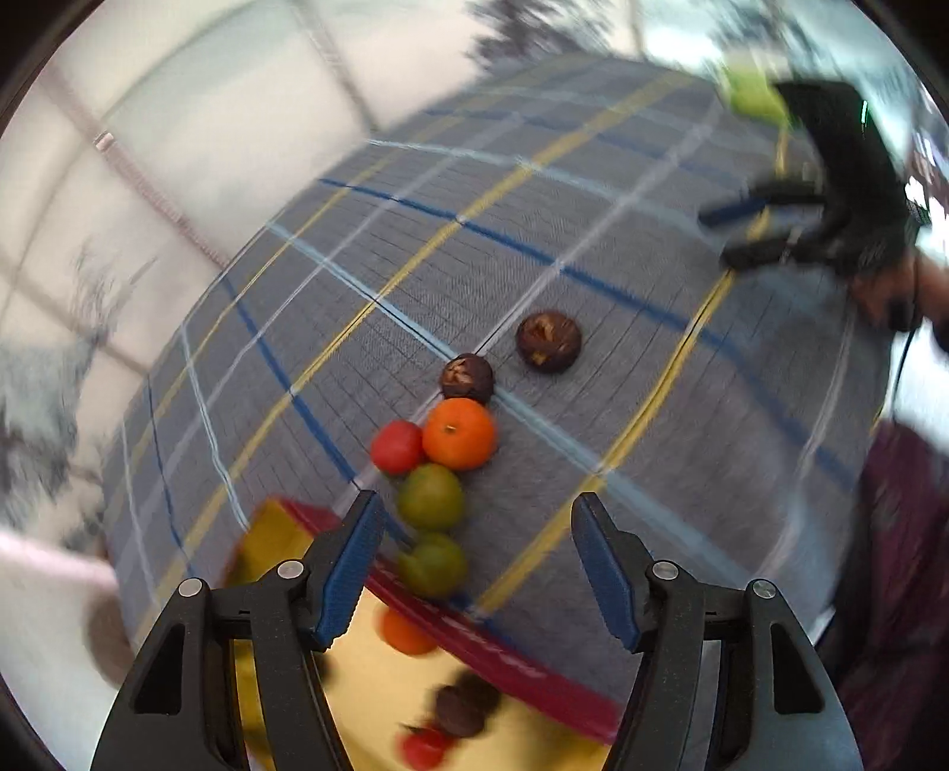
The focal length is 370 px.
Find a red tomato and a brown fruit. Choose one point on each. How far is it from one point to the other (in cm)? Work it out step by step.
Red tomato: at (397, 454), depth: about 19.8 cm
Brown fruit: at (548, 335), depth: about 20.2 cm
Difference in the image plane: about 10.8 cm
Depth difference = 20.2 - 19.8 = 0.4 cm
Total distance = sqrt(difference in the image plane^2 + depth difference^2) = sqrt(10.8^2 + 0.4^2) = 10.8 cm
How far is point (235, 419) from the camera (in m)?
0.287
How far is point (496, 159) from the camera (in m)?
0.333
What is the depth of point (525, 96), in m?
0.402
